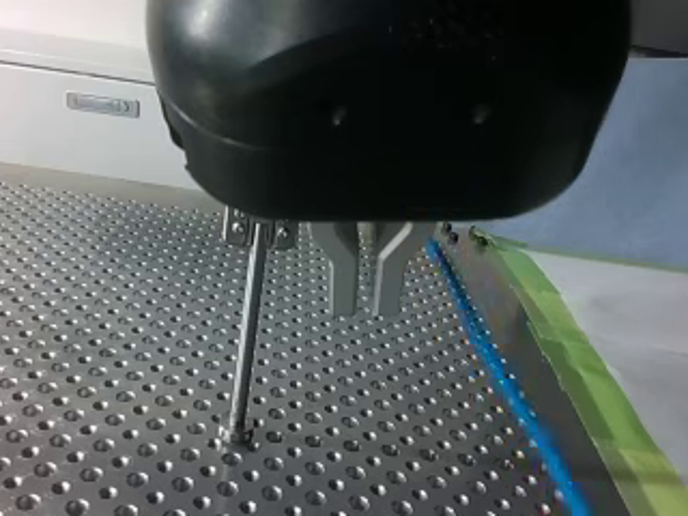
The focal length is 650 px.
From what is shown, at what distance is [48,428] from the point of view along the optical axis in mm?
309

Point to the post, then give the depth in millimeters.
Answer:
(246, 334), 301 millimeters

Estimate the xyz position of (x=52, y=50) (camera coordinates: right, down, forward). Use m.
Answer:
(-0.496, -0.354, 1.107)

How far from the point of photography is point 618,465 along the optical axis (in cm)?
36.0

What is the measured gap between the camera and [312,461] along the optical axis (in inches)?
12.45

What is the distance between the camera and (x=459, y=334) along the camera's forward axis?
47.4cm

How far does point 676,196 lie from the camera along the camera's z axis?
0.909 m

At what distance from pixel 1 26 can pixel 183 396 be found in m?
1.163

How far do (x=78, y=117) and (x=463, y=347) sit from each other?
872 millimetres

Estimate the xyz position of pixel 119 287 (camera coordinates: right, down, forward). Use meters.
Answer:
(-0.157, 0.020, 0.448)

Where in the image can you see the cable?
(495, 377)

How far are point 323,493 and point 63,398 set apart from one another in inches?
5.60

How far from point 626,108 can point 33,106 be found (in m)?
0.949

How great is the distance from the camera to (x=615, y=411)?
16.21 inches

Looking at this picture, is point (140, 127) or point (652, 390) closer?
point (652, 390)

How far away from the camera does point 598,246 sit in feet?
2.812

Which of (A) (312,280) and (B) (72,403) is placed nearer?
(B) (72,403)

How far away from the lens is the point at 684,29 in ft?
3.685

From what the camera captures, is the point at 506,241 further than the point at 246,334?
Yes
